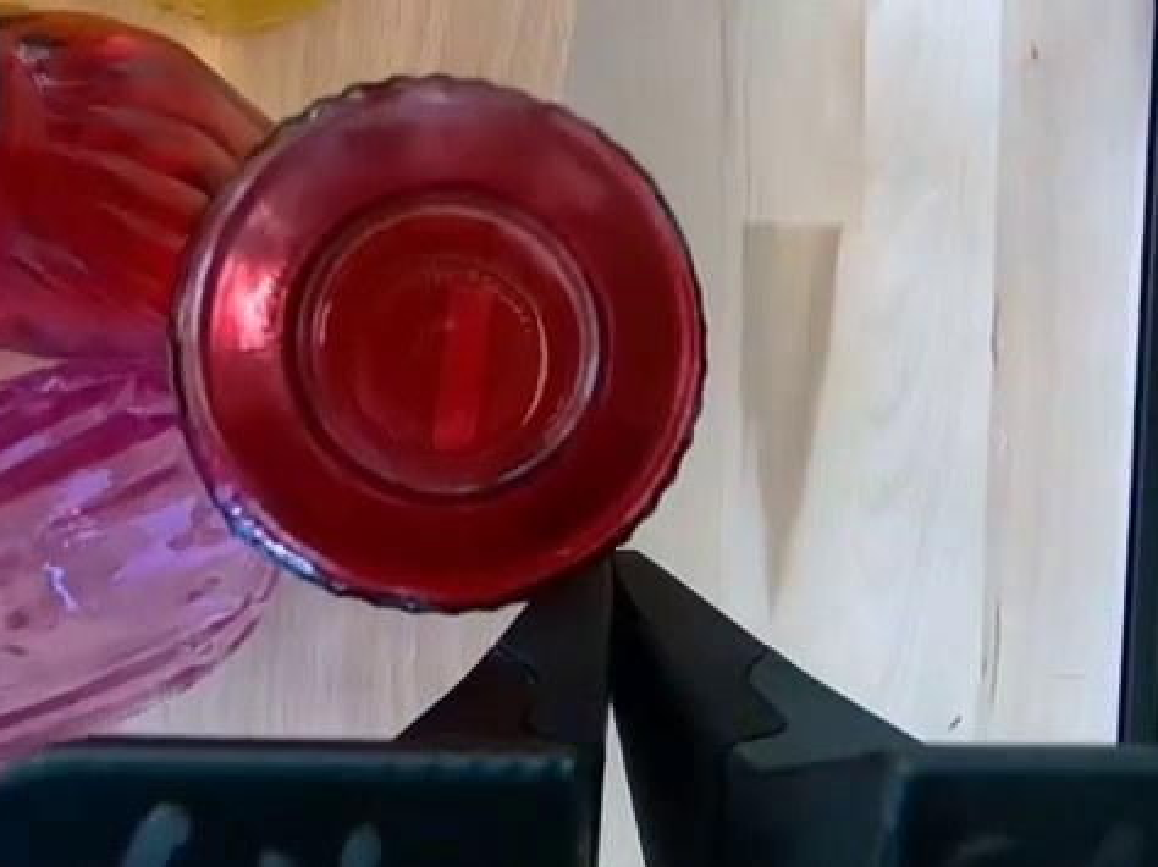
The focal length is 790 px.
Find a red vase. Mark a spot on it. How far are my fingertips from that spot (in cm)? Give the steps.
Where the fingertips would meet: pixel (615, 584), depth ≈ 11.0 cm
Red vase: pixel (436, 338), depth ≈ 8.9 cm
Forward = object depth − fingertip depth = 8.9 − 11.0 = -2.1 cm
Right of the fingertips ≈ -2.2 cm
Down from the fingertips ≈ -3.1 cm
Straight-line distance = √(forward² + right² + down²) = √((-2.1)² + (-2.2)² + (-3.1)²) = 4.3 cm
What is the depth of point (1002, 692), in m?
0.259
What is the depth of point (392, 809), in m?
0.034
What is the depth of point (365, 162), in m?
0.087
